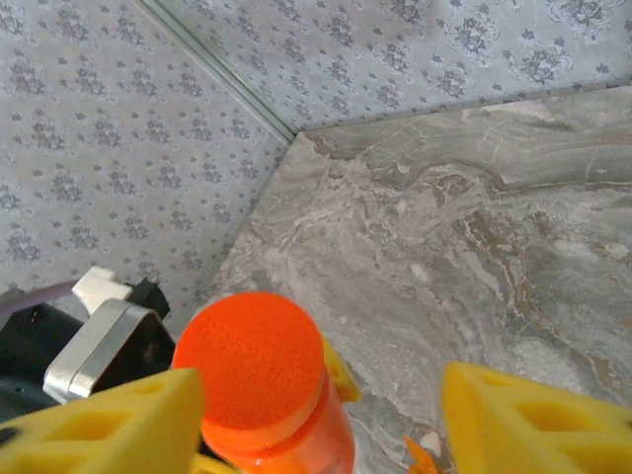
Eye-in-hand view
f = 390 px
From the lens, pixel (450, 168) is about 0.50 m away.
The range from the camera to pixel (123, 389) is 0.08 m.
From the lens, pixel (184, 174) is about 0.77 m away.
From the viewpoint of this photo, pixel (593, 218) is 0.35 m away.
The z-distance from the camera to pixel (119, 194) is 0.70 m.
